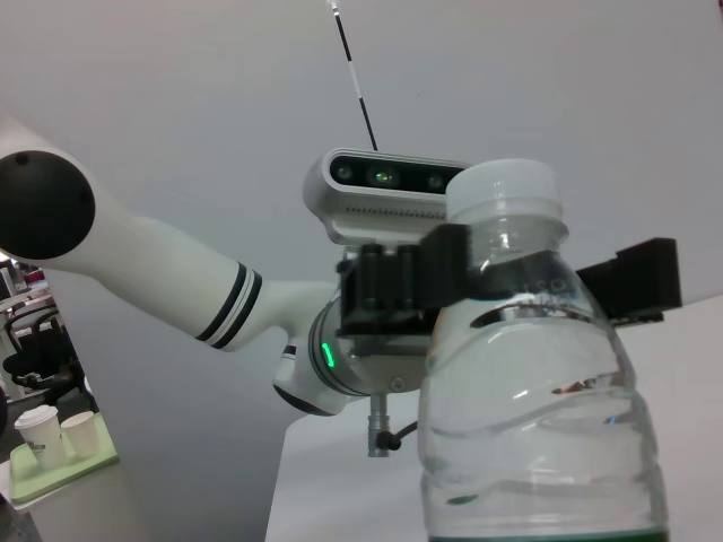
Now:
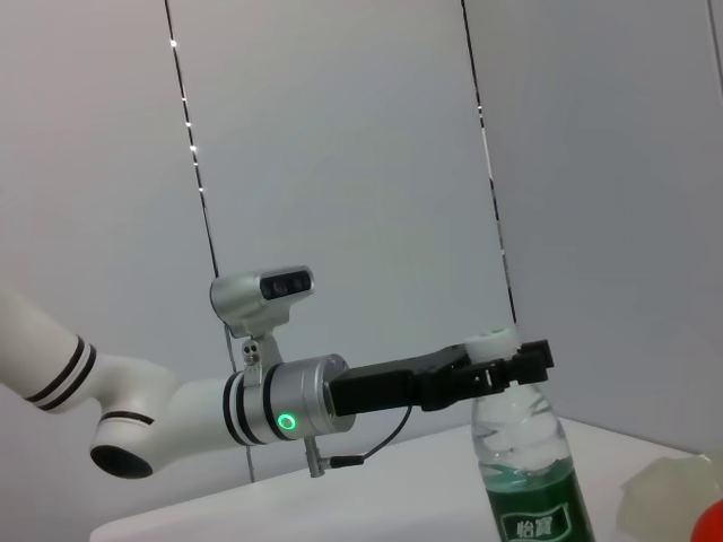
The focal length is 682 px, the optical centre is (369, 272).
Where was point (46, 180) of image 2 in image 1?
[190, 79]
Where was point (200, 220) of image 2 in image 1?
[353, 101]
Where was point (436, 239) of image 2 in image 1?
[644, 83]
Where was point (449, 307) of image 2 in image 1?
[663, 168]
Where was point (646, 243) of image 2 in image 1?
out of view
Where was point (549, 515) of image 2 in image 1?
out of view
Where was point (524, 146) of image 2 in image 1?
out of view
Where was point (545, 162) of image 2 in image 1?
out of view
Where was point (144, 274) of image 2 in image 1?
[302, 170]
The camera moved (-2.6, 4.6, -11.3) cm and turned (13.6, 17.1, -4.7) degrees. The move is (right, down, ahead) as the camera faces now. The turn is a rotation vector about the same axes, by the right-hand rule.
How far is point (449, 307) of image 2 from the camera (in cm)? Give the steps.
Match in image 1: (663, 168)
Lens distortion: small
With the camera's turn undone = (663, 168) rotated by (-13.6, -17.1, 4.7) degrees = (442, 348)
Disparity in y = 348 − 307 = 41 px
Pixels from centre = 348 − 272 = 76 px
Depth = (focal length × move down − pixels from centre × move ahead) / disparity = (682 × 4.6 − 76 × (-11.3)) / 41 = (3137.2 − (-858.8)) / 41 = 3996 / 41 = 97.5 cm
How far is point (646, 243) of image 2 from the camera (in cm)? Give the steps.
Match in image 1: out of view, so can't triangulate
Estimated depth ≈ 73.0 cm
